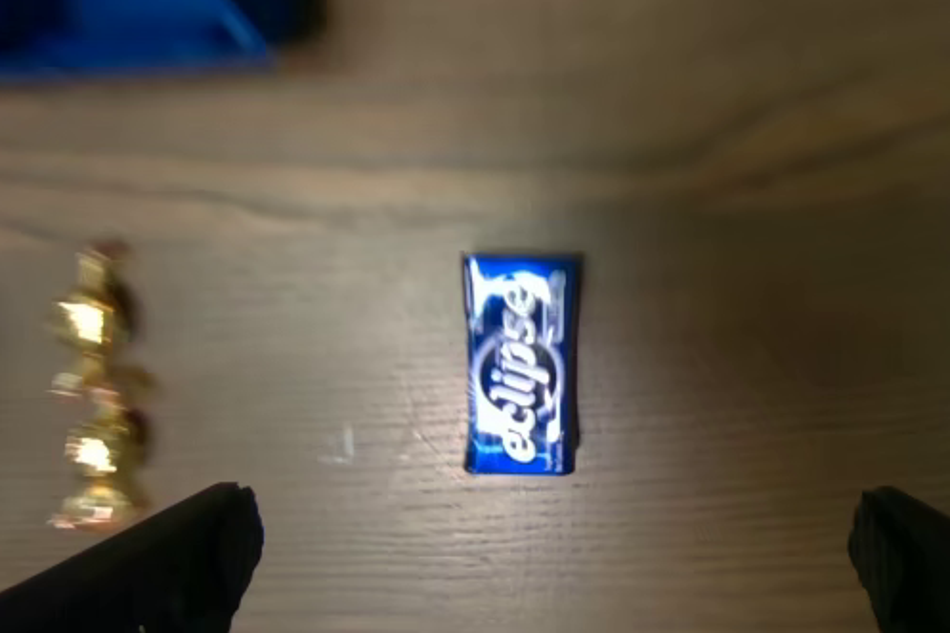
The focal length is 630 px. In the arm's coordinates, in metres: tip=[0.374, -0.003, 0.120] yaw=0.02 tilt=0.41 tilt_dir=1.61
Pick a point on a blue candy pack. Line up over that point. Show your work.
Blue candy pack: at (518, 387)
Going straight down, the gripper lands at: (575, 355)
Gap right in the image ≈ -0.019 m
Gap up in the image ≈ -0.011 m
Image right, in the arm's axes = (cos(yaw), sin(yaw)) = (cos(0.02), sin(0.02)) = (1.000, 0.020)
Image up, in the arm's axes = (-sin(yaw), cos(yaw)) = (-0.020, 1.000)
Move = gap right × image right + gap up × image up = -0.019 × (1.000, 0.020) + (-0.011) × (-0.020, 1.000) = (-0.019, -0.011) m
Goal = tip + move = (0.374, -0.003) + (-0.019, -0.011) = (0.355, -0.014) m
Distance to move = √((-0.019)² + (-0.011)²) = 0.022 m
Already lined up (within 0.02 m)? 0.022 ≥ 0.02, so no
